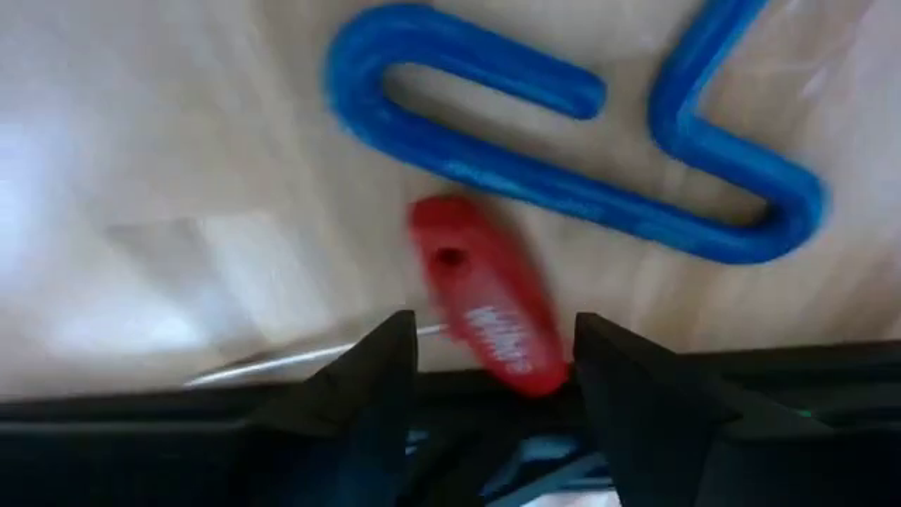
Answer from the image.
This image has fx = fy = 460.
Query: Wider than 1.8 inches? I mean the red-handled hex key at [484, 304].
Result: No.
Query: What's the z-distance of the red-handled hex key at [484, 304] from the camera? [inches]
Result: Roughly 4.5 inches.
